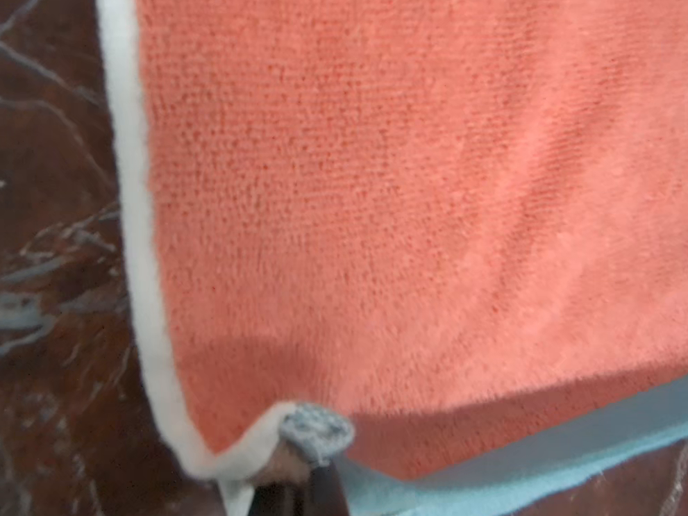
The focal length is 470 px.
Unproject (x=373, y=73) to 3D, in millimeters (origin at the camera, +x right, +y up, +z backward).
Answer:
(6, 35, -92)

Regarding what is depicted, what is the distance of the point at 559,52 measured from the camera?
0.353ft

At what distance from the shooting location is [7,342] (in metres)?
0.080

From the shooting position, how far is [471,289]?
114 mm

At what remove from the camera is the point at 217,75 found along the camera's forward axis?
0.081 metres

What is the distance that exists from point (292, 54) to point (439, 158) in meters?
0.038

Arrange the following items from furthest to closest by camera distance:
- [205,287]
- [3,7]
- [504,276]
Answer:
[504,276] → [205,287] → [3,7]

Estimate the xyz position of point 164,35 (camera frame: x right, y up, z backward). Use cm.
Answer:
(-3.2, 3.6, -7.6)

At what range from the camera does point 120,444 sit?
3.69 inches

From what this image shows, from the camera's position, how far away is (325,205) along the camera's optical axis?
95 mm

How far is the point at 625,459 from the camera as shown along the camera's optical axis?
0.170m

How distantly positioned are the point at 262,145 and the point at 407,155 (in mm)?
31

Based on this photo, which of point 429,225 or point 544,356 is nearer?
point 429,225

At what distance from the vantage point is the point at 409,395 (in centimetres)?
11.6

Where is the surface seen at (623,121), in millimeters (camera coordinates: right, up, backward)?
(69, 33, -121)

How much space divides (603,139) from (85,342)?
124mm

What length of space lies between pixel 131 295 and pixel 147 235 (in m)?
0.011

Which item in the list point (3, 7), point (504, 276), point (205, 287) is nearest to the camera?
point (3, 7)

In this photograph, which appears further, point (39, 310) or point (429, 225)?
point (429, 225)

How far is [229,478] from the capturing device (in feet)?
0.317

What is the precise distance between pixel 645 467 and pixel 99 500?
0.172 m

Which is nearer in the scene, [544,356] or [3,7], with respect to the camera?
[3,7]
